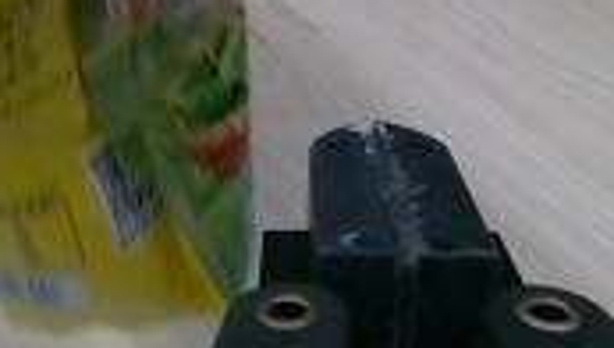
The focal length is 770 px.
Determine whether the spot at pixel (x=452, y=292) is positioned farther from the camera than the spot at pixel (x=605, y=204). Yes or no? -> no
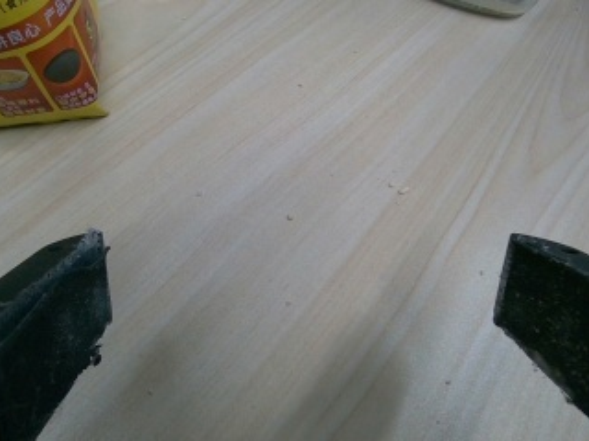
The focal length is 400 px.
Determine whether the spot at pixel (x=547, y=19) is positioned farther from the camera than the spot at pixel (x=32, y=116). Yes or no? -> yes
